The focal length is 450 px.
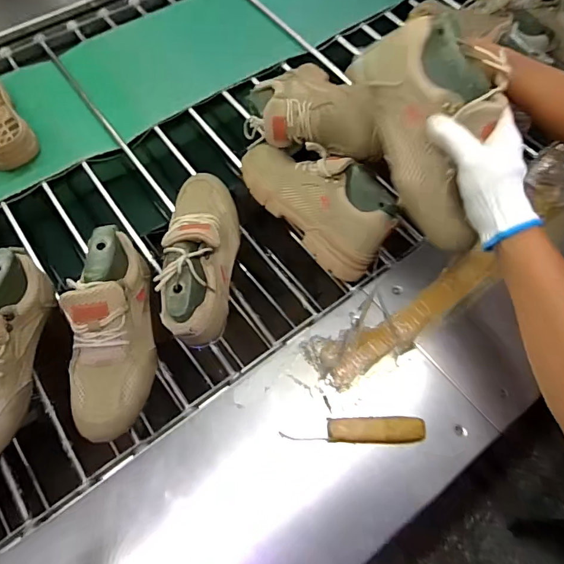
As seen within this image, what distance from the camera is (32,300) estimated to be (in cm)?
57.3

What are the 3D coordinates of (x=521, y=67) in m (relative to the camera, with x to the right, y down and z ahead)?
(0.328, -0.294, 0.623)

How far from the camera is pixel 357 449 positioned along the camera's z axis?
509mm

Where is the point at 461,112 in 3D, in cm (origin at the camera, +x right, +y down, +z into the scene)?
(18.6, -17.6, 47.2)

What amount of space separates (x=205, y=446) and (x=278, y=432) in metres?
0.086

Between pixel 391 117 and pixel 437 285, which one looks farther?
pixel 437 285

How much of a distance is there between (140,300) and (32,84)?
53.8cm

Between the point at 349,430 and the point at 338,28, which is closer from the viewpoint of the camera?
the point at 349,430

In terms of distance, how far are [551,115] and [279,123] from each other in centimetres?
37.4

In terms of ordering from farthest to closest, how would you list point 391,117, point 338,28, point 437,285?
1. point 338,28
2. point 437,285
3. point 391,117

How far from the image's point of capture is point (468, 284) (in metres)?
0.617

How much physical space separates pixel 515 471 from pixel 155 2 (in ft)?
4.818

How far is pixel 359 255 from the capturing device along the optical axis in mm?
638

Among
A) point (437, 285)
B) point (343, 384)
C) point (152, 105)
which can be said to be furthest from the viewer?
point (152, 105)

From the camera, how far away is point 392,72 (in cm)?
49.0

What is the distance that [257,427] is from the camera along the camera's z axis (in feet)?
1.748

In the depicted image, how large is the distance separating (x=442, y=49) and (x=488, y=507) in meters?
1.161

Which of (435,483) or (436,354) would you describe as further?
(436,354)

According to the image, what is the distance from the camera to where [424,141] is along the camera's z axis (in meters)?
0.492

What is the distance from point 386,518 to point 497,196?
35.7cm

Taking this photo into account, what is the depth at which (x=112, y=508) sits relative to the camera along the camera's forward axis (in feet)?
1.596

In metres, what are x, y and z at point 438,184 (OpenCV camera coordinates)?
(0.174, -0.108, 0.506)

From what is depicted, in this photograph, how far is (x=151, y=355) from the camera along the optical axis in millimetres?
572
